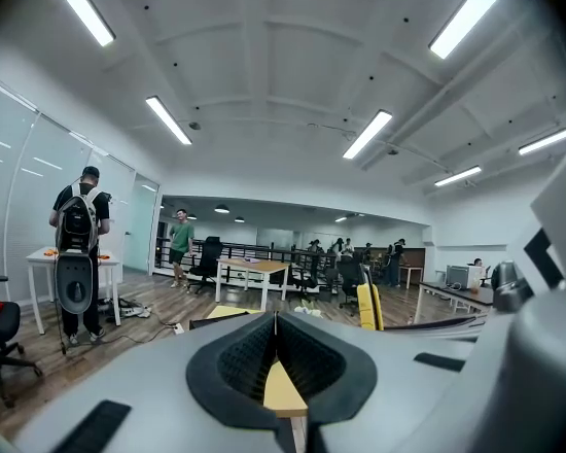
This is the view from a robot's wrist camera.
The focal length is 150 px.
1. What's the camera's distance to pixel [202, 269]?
It's roughly 2.81 m from the lens.
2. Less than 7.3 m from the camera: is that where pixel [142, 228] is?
Yes.
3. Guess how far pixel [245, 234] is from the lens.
Its depth is about 5.01 m.
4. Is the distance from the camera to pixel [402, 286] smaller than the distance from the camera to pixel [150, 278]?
No.
